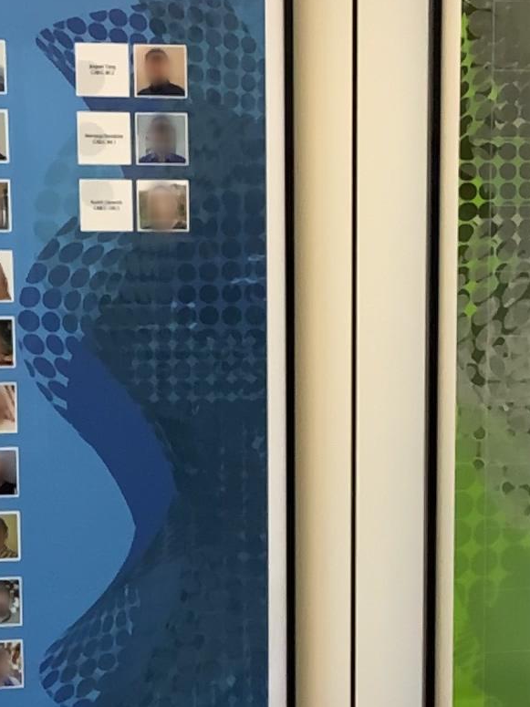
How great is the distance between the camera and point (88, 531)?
6.12 feet

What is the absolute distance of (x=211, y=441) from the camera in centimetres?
185

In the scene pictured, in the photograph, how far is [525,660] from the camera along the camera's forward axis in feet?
6.28

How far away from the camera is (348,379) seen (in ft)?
6.15

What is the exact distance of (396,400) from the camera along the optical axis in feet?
6.18

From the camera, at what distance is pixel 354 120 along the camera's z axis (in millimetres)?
1829

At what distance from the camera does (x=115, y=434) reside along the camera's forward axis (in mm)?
1848
